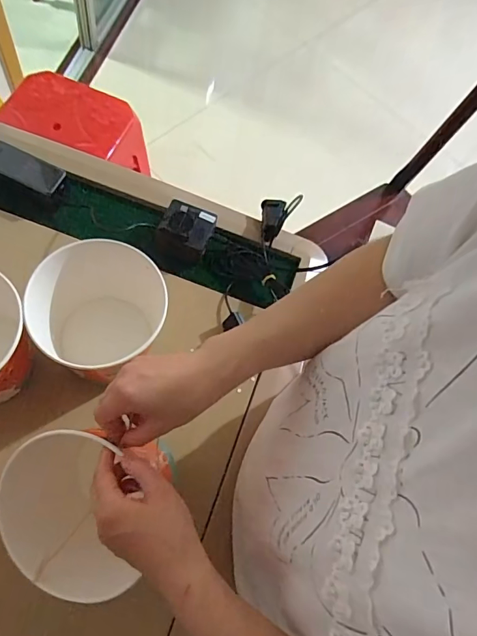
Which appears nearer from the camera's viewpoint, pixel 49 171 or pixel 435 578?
pixel 435 578

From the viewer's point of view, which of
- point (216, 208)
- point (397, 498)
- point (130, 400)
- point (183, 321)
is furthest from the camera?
point (216, 208)

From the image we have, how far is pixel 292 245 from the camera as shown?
2.394 ft

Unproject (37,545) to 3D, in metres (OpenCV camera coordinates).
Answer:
(-0.205, 0.232, 0.388)

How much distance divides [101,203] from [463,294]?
57.1 centimetres

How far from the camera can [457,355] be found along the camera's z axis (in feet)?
0.814

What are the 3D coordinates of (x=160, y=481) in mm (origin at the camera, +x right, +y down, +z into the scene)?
(-65, 134, 330)

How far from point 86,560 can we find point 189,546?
150 millimetres

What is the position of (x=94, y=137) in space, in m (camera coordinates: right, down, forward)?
(-0.346, -0.419, 1.001)

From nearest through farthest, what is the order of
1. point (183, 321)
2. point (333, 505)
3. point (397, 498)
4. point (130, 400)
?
point (397, 498), point (333, 505), point (130, 400), point (183, 321)

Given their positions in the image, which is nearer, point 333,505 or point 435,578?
point 435,578

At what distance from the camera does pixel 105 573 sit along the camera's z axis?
1.218 ft

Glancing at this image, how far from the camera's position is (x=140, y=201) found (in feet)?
2.327

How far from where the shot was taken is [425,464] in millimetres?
233

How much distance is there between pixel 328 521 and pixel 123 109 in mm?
1020

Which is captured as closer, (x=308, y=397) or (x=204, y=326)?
(x=308, y=397)

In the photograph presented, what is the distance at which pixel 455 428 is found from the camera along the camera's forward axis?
9.00 inches

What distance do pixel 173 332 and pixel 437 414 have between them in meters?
0.429

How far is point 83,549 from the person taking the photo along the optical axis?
38.7 centimetres

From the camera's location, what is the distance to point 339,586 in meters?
0.235

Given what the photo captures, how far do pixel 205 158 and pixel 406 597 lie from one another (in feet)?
6.541

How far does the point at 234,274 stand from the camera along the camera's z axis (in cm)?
66.9

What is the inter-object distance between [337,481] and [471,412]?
94mm
